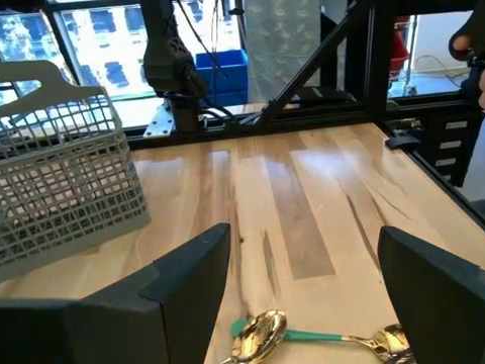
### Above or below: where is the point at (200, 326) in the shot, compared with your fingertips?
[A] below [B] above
[A] below

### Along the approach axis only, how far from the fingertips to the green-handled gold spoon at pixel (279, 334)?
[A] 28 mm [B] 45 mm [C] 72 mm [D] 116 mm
[D] 116 mm

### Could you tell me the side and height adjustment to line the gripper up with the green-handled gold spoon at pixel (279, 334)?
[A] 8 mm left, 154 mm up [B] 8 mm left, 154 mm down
[B] 8 mm left, 154 mm down

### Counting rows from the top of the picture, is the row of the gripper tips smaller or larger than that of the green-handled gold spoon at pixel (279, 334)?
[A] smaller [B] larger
[A] smaller

